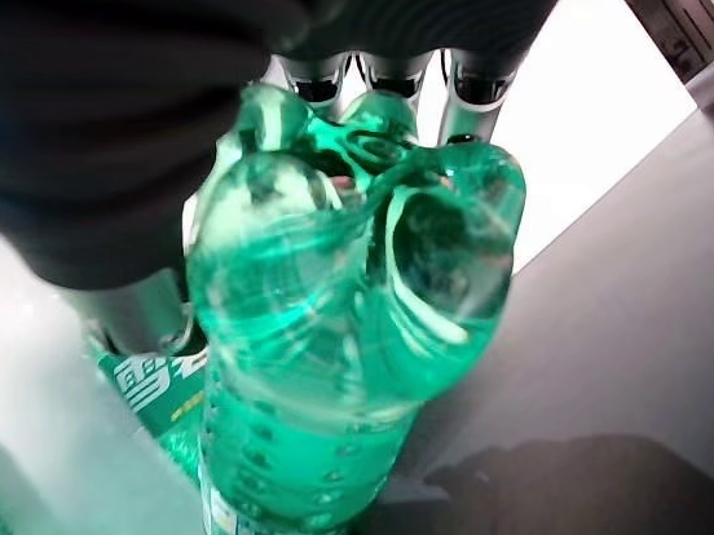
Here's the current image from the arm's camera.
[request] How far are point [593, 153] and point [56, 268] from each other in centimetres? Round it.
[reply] 59 cm
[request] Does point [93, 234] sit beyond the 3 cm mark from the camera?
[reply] Yes
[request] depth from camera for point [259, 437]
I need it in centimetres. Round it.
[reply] 11 cm
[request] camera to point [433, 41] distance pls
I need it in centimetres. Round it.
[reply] 8 cm
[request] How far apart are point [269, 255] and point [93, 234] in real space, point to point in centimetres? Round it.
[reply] 3 cm
